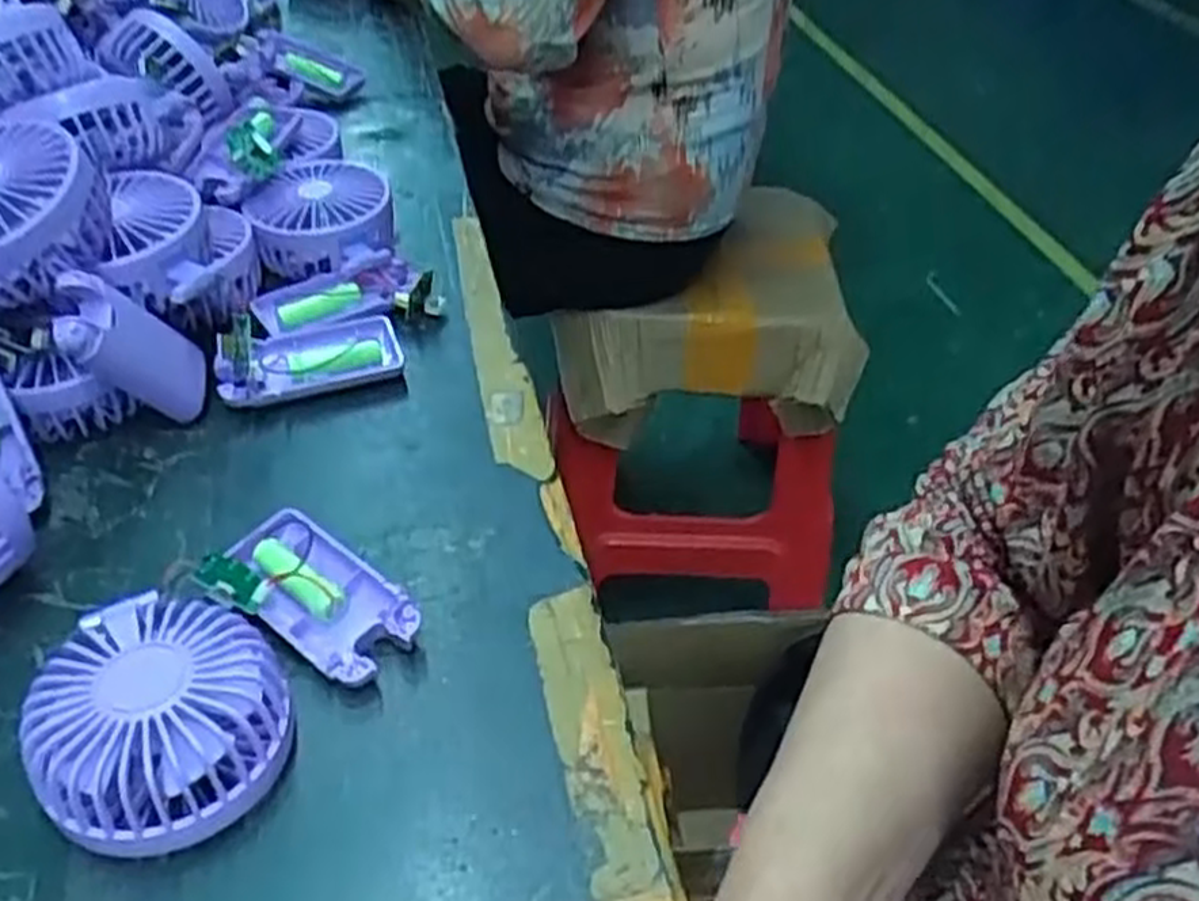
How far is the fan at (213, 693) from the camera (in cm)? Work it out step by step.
Endpoints: (337, 541), (57, 827)
Real size: about 15.1 cm
Size in the image = sqrt((337 - 57)^2 + (827 - 541)^2) = 400 px
Focal length: about 1010 px
Depth = focal length * real size / size in the image = 1010 * 15.1 / 400 = 38.1 cm
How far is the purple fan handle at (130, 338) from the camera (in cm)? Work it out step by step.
Endpoints: (55, 289), (206, 393)
Real size: about 8.7 cm
Size in the image = sqrt((206 - 55)^2 + (393 - 289)^2) = 183 px
Depth = focal length * real size / size in the image = 1010 * 8.7 / 183 = 48.0 cm
